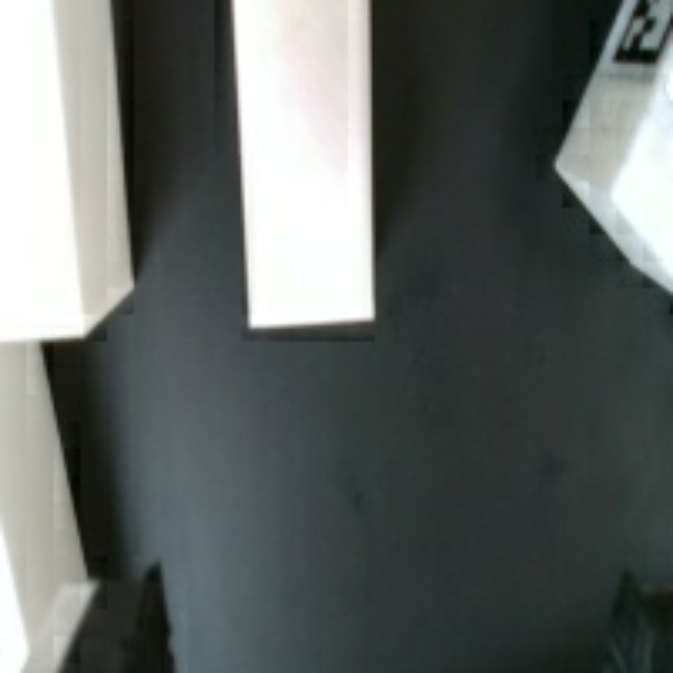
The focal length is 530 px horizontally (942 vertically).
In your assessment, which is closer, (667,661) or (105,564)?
(667,661)

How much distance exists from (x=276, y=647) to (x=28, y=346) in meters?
0.091

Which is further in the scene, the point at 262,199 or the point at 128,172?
the point at 128,172

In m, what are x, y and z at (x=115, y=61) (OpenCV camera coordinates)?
(-0.062, -0.043, 0.150)

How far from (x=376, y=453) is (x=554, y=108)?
77mm

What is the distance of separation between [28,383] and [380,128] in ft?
0.358

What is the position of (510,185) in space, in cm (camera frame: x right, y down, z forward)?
(5.0, -2.5, 15.1)

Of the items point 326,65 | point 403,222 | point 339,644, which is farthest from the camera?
point 339,644

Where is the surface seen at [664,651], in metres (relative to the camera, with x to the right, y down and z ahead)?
(0.044, 0.024, 0.069)

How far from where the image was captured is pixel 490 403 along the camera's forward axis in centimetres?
16.1

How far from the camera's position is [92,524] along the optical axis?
0.562 ft

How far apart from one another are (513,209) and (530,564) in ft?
0.212

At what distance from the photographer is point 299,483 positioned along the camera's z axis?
167mm

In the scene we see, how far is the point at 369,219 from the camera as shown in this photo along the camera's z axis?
0.124 metres

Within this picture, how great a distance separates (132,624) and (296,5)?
79 millimetres

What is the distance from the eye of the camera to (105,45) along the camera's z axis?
0.477 ft

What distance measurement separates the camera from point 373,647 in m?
0.174

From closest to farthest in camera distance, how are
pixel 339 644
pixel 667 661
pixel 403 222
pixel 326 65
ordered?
pixel 667 661 < pixel 326 65 < pixel 403 222 < pixel 339 644

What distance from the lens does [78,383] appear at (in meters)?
0.165

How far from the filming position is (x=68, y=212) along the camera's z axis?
128 millimetres

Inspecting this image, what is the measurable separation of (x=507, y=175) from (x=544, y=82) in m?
0.017

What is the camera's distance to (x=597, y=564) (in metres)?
0.167
